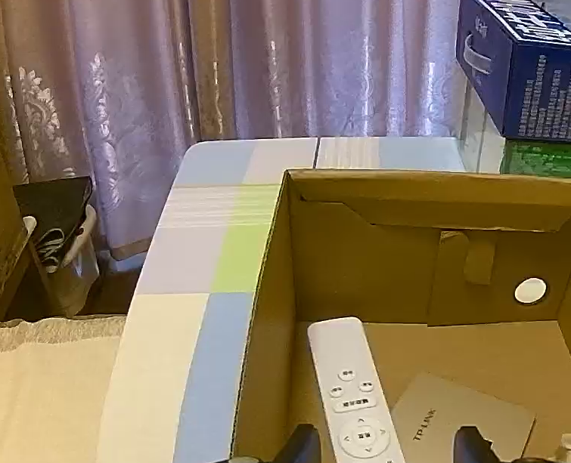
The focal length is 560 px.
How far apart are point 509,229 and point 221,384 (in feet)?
0.73

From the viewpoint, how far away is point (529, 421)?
0.32 metres

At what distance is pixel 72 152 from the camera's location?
63.22 inches

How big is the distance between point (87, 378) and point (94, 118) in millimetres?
984

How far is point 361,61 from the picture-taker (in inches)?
56.73

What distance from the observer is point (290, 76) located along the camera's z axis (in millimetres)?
1483

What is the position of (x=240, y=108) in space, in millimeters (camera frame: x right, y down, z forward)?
(-129, -334, 1513)

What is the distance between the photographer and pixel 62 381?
2.447 ft

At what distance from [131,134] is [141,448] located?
1342 millimetres

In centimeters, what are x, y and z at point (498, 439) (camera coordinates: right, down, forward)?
(12.9, 12.7, 31.3)

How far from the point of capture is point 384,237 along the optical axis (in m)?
0.37

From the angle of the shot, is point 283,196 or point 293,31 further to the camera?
point 293,31

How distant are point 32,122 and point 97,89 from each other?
0.24m

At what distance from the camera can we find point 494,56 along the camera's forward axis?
46.2 centimetres

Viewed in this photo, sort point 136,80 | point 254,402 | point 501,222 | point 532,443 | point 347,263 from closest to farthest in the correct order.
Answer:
point 254,402
point 532,443
point 501,222
point 347,263
point 136,80

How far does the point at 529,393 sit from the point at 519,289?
0.260ft

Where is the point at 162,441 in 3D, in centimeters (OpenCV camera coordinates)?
(-8.4, 13.3, 34.5)

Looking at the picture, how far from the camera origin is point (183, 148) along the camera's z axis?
1596 mm

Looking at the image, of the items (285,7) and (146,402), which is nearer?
(146,402)

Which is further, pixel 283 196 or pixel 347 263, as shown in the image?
pixel 347 263

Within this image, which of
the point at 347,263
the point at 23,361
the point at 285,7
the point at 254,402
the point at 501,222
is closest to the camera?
the point at 254,402

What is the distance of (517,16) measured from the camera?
18.96 inches

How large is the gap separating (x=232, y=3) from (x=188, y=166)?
2.822ft
